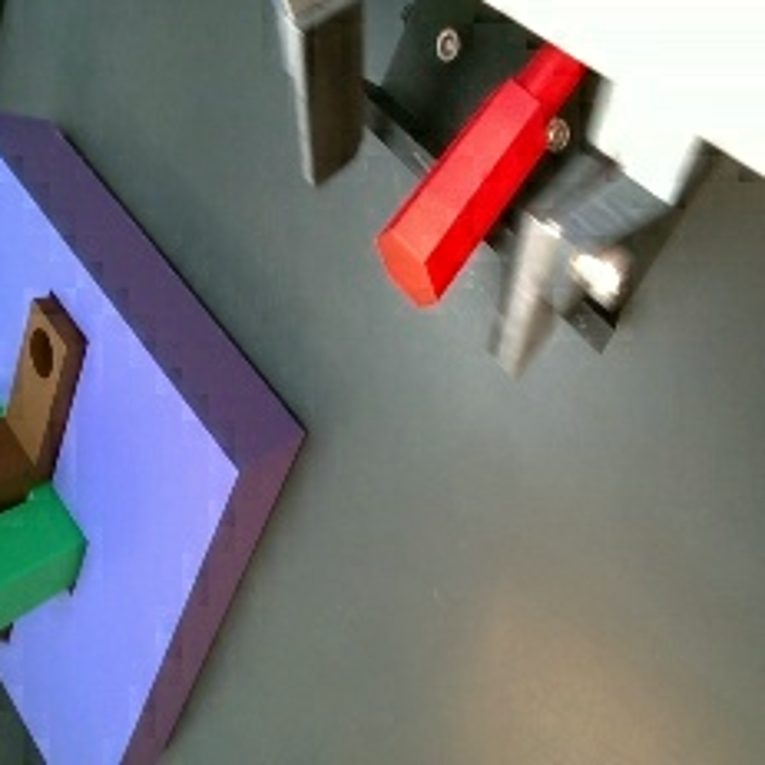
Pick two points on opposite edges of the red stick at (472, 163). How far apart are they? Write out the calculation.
True size ≈ 2.3 cm
Edges: (449, 146), (515, 196)
Size in pixels = √((515 - 449)² + (196 - 146)²) = 83 px
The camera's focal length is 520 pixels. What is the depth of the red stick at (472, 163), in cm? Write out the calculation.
Distance = focal length · true size / size in pixels = 520 · 2.3 / 83 = 14.4 cm
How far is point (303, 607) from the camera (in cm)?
28.1
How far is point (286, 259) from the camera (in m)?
0.262
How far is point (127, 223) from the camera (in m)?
0.295
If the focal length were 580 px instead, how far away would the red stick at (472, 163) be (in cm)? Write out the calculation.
Distance = focal length · true size / size in pixels = 580 · 2.3 / 83 = 16.1 cm
